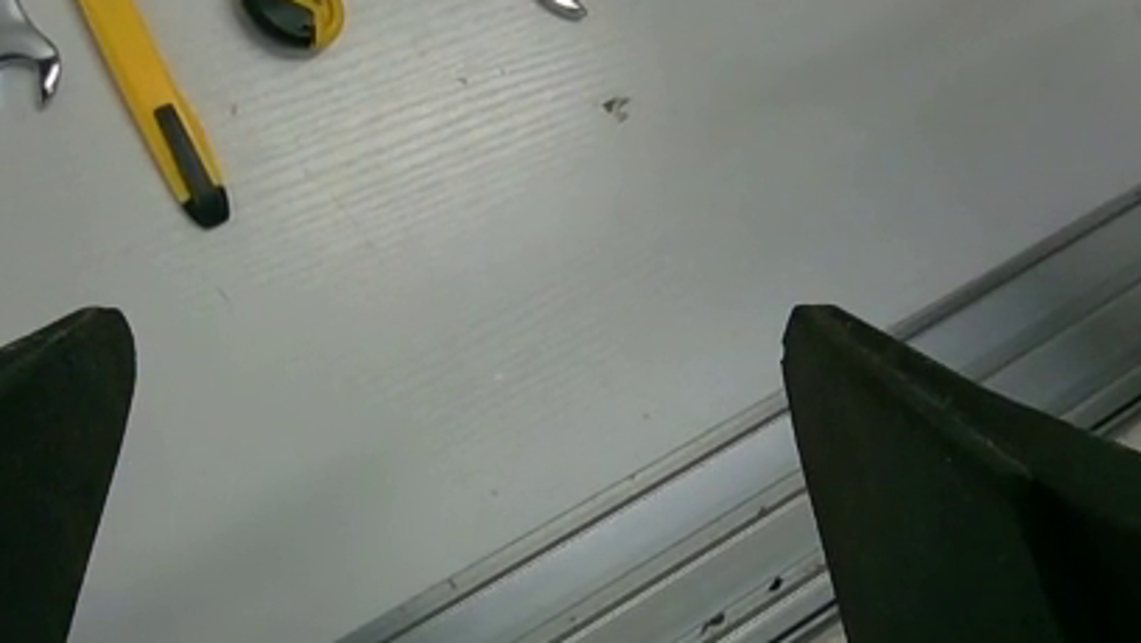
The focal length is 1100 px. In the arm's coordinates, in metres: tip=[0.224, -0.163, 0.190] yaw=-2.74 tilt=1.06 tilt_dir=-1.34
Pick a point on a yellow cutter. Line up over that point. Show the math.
Yellow cutter: at (169, 124)
Where the gripper would land: (298, 353)
Gap right in the picture ≈ -0.040 m
Gap up in the picture ≈ 0.066 m
Picture right, in the arm's axes = (cos(yaw), sin(yaw)) = (cos(-2.74), sin(-2.74)) = (-0.920, -0.391)
Picture up, in the arm's axes = (-sin(yaw), cos(yaw)) = (0.391, -0.920)
Move = gap right * picture right + gap up * picture up = -0.040 * (-0.920, -0.391) + 0.066 * (0.391, -0.920) = (0.063, -0.045) m
Target = tip + move = (0.224, -0.163) + (0.063, -0.045) = (0.287, -0.208) m
Length of the move = sqrt(0.063^2 + (-0.045)^2) = 0.077 m
Lined up before moving (within 0.02 m)? 0.077 >= 0.02, so no
